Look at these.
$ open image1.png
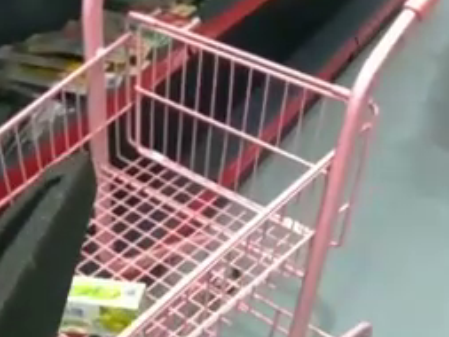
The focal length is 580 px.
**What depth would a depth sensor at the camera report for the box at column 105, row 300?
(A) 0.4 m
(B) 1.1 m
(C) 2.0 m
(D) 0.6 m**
D

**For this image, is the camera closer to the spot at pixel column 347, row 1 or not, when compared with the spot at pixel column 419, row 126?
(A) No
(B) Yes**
A

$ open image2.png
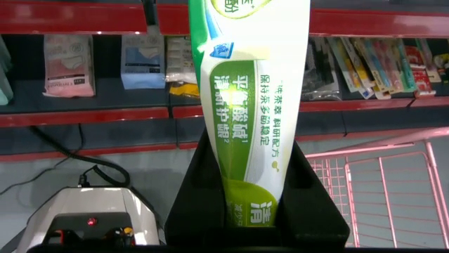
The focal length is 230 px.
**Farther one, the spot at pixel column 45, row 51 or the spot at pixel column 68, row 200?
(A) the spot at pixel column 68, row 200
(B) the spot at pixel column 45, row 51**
A

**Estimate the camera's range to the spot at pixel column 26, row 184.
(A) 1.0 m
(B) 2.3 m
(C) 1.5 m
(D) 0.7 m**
A

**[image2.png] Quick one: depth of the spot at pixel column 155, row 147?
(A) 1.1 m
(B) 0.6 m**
A

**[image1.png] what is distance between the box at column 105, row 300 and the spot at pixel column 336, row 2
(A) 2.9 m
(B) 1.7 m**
B

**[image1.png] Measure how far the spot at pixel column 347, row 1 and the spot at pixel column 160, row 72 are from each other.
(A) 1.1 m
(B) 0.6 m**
A

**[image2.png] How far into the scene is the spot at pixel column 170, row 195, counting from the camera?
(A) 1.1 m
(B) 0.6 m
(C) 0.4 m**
A

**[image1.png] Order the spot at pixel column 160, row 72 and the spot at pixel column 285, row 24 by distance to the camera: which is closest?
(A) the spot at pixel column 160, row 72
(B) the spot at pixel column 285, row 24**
A

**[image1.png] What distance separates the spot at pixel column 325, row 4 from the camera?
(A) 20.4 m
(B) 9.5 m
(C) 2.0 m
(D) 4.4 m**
C

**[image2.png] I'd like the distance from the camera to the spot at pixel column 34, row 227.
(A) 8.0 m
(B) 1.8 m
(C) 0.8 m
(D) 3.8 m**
C

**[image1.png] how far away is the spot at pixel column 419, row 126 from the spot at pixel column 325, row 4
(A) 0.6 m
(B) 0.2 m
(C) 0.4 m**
A

